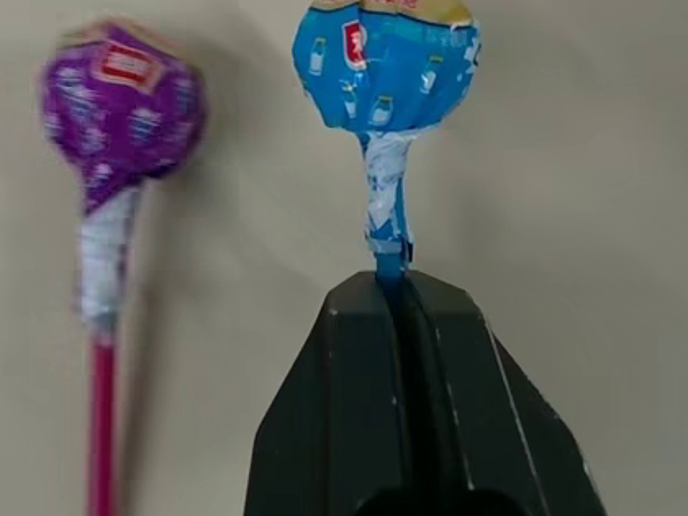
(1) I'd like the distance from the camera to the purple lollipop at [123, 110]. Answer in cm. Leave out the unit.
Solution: 11.1
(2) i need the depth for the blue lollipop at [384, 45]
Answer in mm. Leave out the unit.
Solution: 94
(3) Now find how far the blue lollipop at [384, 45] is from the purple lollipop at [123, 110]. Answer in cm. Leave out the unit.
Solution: 4.7
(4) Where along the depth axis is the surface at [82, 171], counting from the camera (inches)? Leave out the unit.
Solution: 4.5
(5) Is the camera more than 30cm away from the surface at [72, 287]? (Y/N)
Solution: N
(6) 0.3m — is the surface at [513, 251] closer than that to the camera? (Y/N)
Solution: Y
